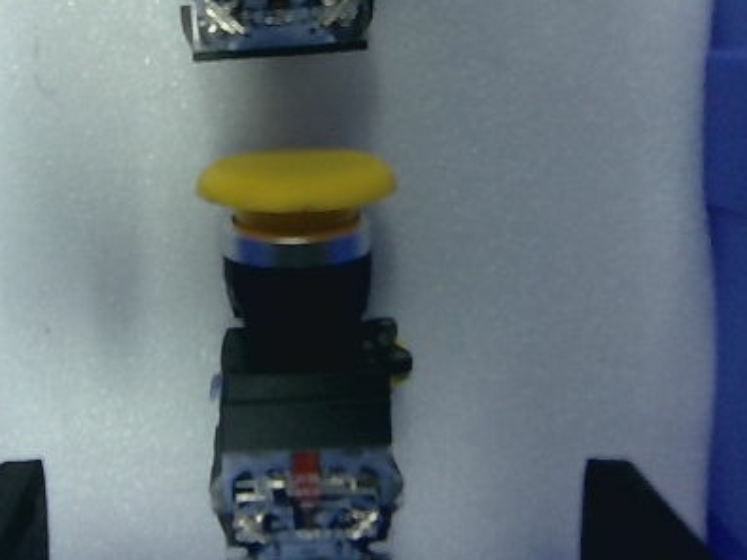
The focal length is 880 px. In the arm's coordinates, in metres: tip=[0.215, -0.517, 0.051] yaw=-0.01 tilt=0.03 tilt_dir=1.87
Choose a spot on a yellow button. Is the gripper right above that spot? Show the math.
Yellow button: at (280, 182)
Where the gripper would land: (320, 463)
Error right in the image ≈ -0.007 m
Error up in the image ≈ 0.053 m
Image right, in the arm's axes = (cos(yaw), sin(yaw)) = (cos(-0.01), sin(-0.01)) = (1.000, -0.010)
Image up, in the arm's axes = (-sin(yaw), cos(yaw)) = (0.010, 1.000)
Move = error right × image right + error up × image up = -0.007 × (1.000, -0.010) + 0.053 × (0.010, 1.000) = (-0.006, 0.053) m
Goal = tip + move = (0.215, -0.517) + (-0.006, 0.053) = (0.209, -0.464) m
Length of the move = √((-0.006)² + 0.053²) = 0.053 m
Lined up (within 0.02 m)? 0.053 ≥ 0.02, so no
